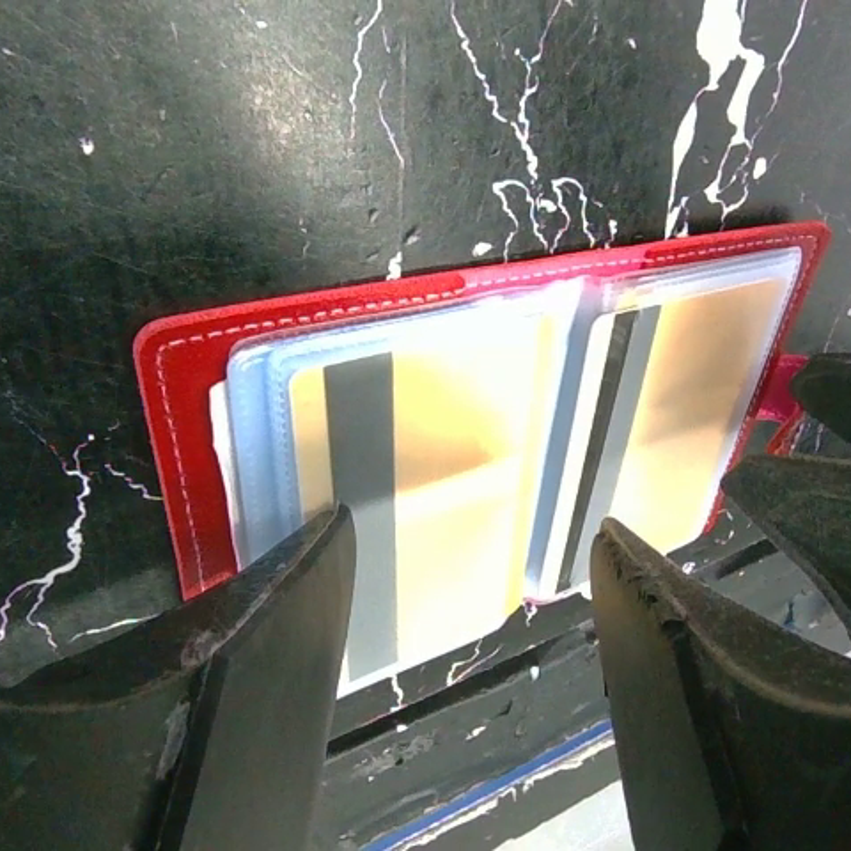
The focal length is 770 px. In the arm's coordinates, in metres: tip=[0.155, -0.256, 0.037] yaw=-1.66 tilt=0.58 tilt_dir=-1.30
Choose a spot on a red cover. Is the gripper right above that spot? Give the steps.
Red cover: at (185, 344)
Spot straight below the gripper: (425, 476)
Offset right in the image ≈ -0.038 m
Offset up in the image ≈ 0.042 m
Image right, in the arm's axes = (cos(yaw), sin(yaw)) = (cos(-1.66), sin(-1.66)) = (-0.089, -0.996)
Image up, in the arm's axes = (-sin(yaw), cos(yaw)) = (0.996, -0.089)
Move = offset right × image right + offset up × image up = -0.038 × (-0.089, -0.996) + 0.042 × (0.996, -0.089) = (0.045, 0.034) m
Target = tip + move = (0.155, -0.256) + (0.045, 0.034) = (0.200, -0.222) m
Length of the move = √(0.045² + 0.034²) = 0.056 m
Lined up (within 0.02 m)? 0.056 ≥ 0.02, so no
